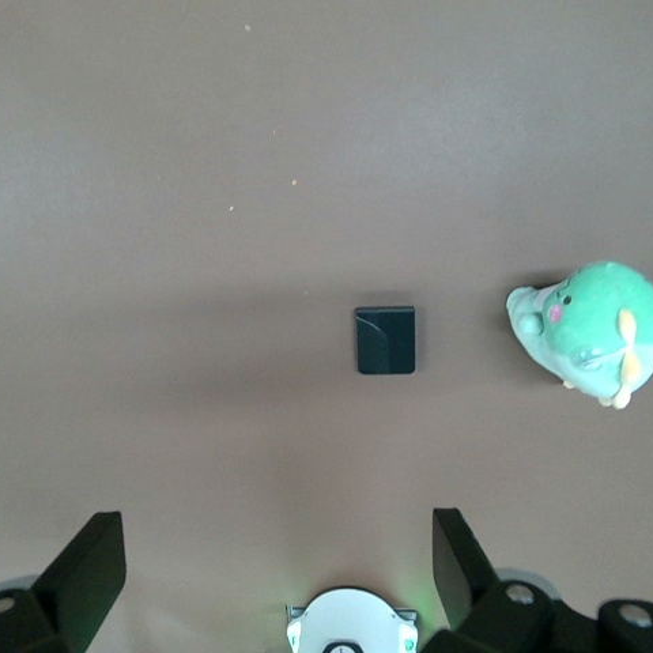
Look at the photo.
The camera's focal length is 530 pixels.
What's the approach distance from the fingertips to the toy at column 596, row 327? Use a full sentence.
The forward offset of the toy at column 596, row 327 from the gripper's fingertips along the gripper's axis is 11.5in.
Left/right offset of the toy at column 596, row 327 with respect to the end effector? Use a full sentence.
Centering the tool tip on the toy at column 596, row 327 calls for a sideways translation of 10.2in to the right.
